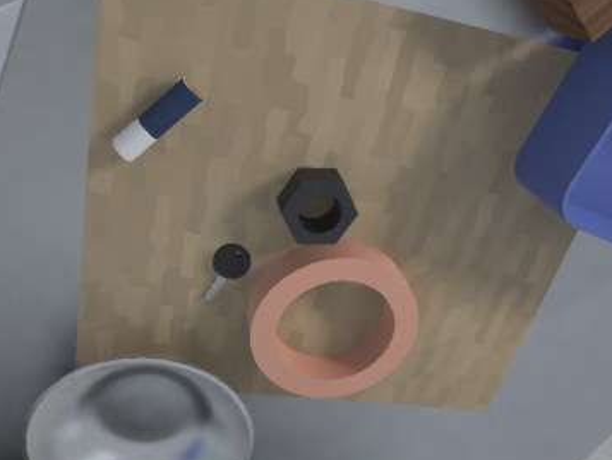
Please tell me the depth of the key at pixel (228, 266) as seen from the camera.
approx. 13.6 inches
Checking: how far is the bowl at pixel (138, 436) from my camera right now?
approx. 15.5 inches
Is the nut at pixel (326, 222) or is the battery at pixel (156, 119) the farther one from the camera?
the nut
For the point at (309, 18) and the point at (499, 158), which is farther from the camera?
the point at (499, 158)
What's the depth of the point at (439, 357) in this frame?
approx. 16.2 inches
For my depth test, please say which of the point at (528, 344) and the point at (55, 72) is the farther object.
the point at (528, 344)
